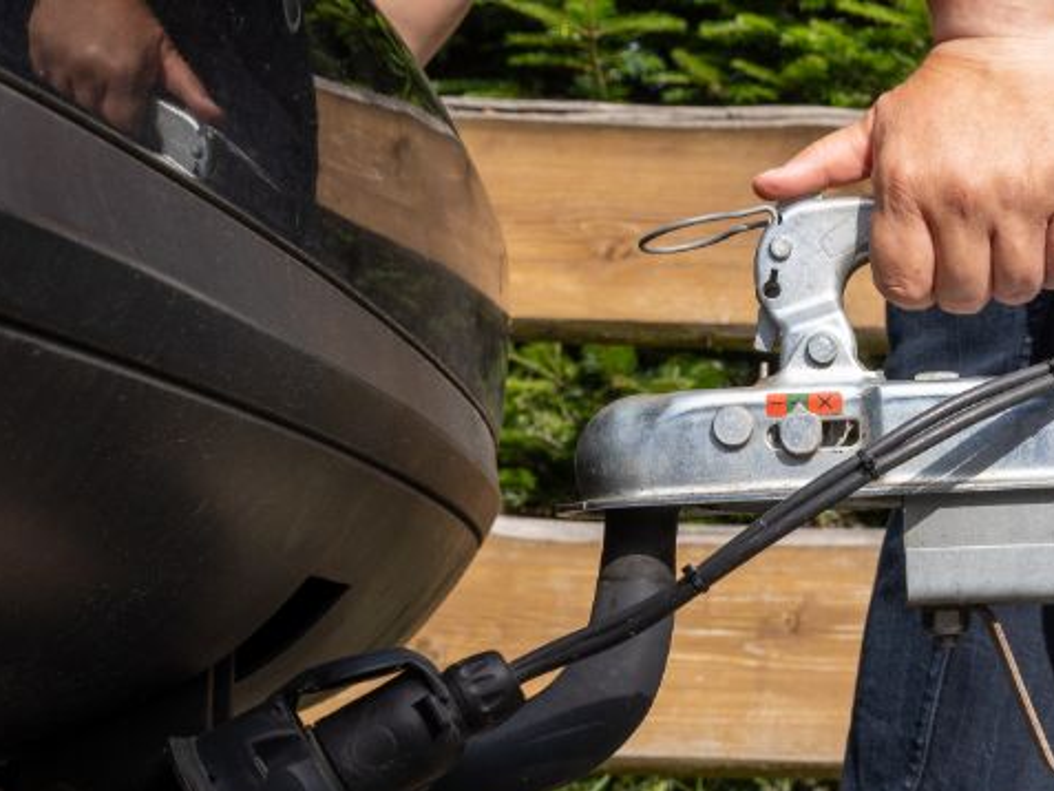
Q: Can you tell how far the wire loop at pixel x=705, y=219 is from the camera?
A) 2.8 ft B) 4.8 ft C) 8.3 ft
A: B
